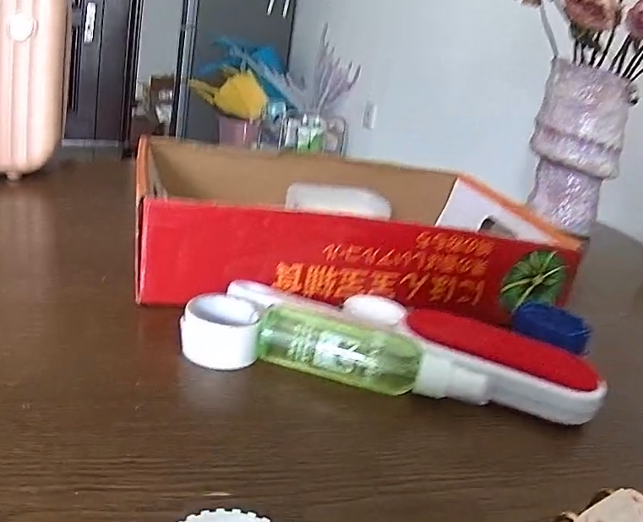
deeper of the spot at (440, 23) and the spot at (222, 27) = the spot at (222, 27)
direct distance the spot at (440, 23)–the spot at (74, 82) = 11.7 ft
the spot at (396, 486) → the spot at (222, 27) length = 10.1 ft
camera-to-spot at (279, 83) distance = 8.5 ft
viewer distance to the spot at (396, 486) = 0.8 ft
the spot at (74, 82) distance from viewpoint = 14.5 ft
